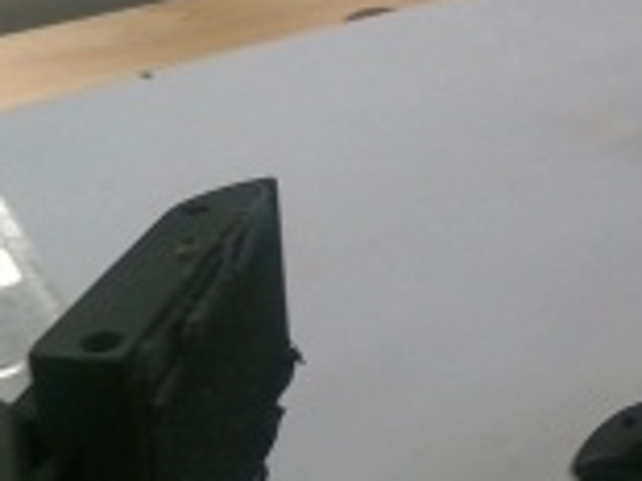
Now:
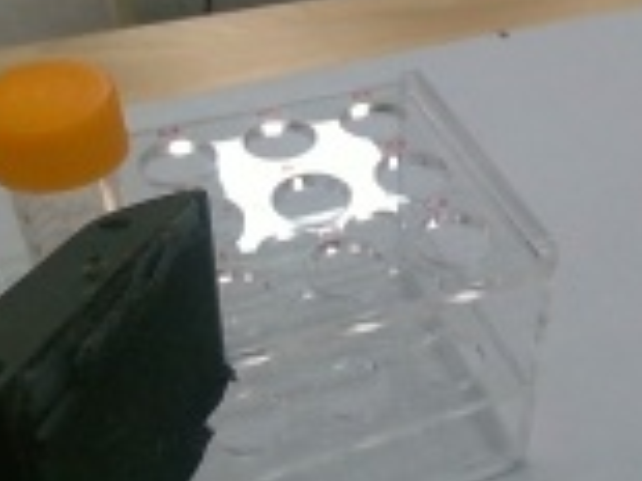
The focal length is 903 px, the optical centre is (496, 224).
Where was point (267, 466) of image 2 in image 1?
out of view
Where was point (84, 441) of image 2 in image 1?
on the gripper
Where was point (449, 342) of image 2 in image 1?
out of view
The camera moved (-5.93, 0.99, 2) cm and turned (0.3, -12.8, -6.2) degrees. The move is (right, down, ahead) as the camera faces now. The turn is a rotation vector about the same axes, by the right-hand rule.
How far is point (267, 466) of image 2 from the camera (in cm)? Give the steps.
In image 1: out of view, so can't triangulate
Depth ≈ 19.8 cm
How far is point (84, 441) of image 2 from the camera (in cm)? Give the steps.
In image 1: it moves with the camera, so can't triangulate
Depth ≈ 6.9 cm
